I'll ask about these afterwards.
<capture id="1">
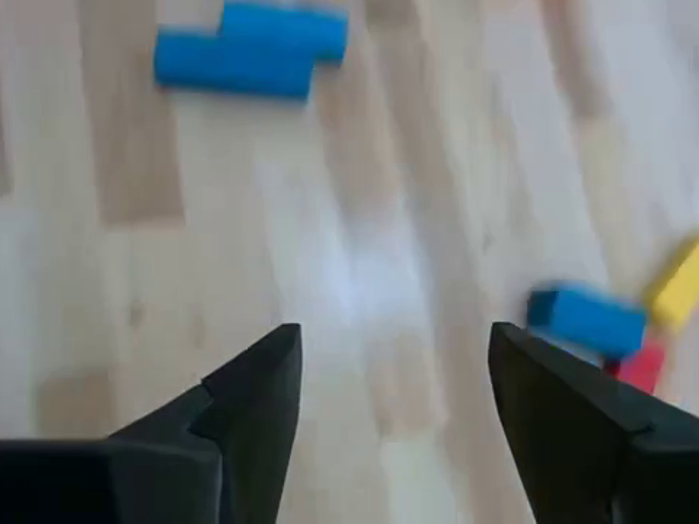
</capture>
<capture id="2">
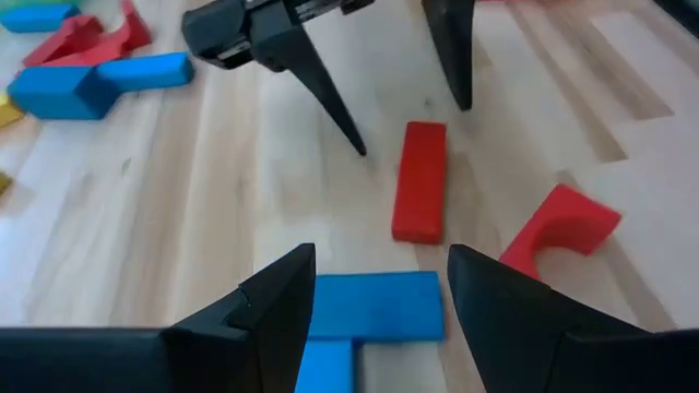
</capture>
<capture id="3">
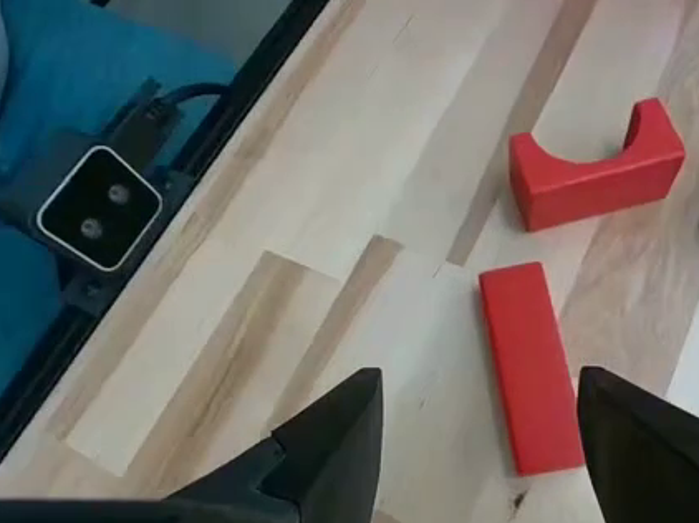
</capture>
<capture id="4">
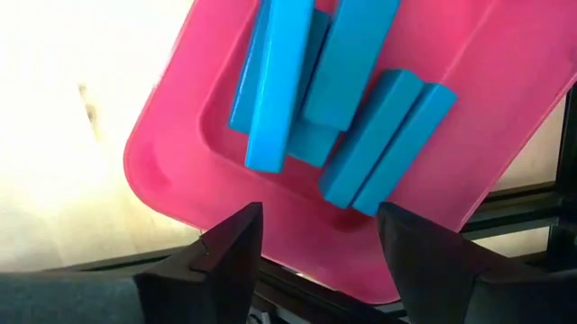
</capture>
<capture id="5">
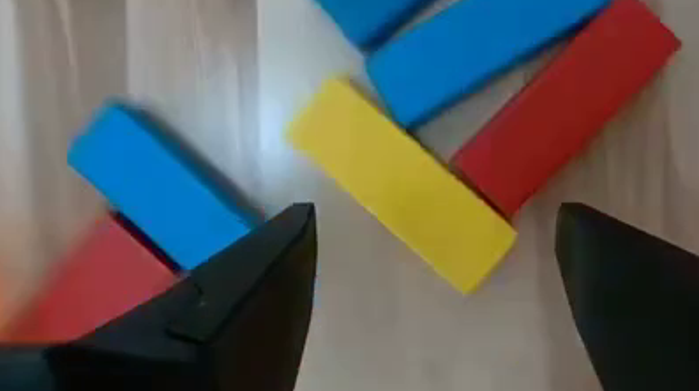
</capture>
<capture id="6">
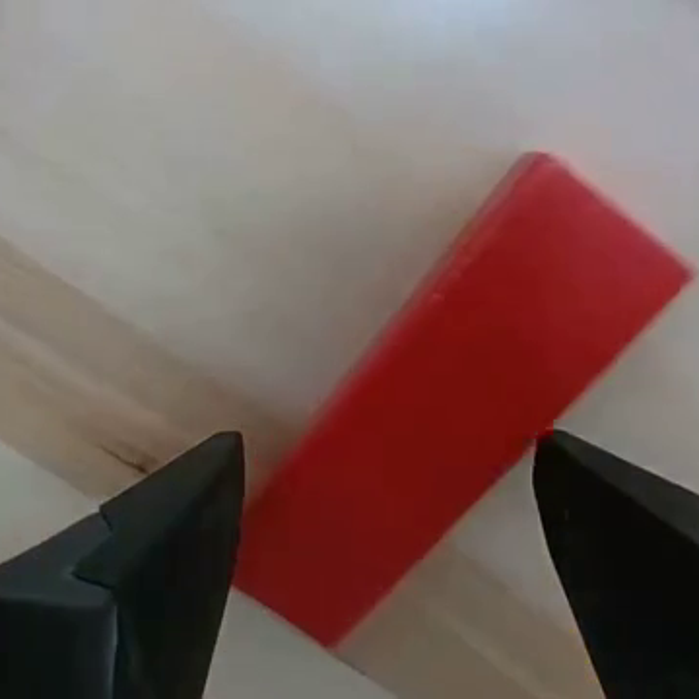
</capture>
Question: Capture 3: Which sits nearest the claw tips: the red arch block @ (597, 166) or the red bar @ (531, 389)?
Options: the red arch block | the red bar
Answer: the red bar

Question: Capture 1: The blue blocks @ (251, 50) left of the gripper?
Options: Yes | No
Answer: Yes

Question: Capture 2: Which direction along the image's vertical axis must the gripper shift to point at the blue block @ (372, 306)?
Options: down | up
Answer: down

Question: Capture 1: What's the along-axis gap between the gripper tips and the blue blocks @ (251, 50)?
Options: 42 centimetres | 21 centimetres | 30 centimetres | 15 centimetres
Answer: 21 centimetres

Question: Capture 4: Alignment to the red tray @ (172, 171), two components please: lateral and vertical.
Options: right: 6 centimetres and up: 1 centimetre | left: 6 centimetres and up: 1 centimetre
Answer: left: 6 centimetres and up: 1 centimetre

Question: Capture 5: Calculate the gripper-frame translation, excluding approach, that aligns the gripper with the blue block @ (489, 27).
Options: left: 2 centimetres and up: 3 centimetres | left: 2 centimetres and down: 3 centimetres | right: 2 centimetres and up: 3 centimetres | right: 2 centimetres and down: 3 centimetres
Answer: right: 2 centimetres and up: 3 centimetres

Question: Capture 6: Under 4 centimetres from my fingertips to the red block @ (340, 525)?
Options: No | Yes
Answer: Yes

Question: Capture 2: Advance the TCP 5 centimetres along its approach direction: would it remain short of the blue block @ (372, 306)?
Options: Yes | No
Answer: No

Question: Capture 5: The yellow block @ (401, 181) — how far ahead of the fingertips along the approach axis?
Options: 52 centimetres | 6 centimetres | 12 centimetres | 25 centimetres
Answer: 6 centimetres

